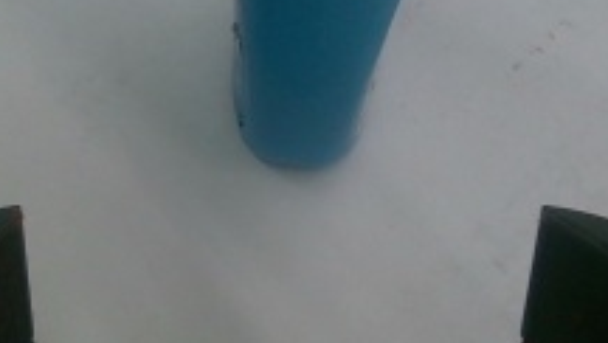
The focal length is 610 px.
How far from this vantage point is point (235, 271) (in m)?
0.27

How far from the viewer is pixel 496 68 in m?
0.31

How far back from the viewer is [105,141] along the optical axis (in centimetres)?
29.1

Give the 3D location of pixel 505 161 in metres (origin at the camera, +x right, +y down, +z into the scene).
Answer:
(0.090, -0.004, 0.295)

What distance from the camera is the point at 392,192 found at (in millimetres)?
287

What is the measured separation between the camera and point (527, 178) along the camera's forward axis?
11.48 inches

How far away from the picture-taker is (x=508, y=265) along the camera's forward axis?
0.27m

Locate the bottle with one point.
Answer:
[330, 4]

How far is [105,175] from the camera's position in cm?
28.5

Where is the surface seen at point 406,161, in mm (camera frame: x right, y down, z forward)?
(46, -4, 293)

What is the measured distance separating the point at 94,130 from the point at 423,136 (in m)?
0.16

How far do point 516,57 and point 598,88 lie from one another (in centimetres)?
3.9

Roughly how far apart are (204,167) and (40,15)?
0.13m

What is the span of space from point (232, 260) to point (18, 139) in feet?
0.41

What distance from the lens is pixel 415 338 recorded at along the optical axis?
0.26 meters
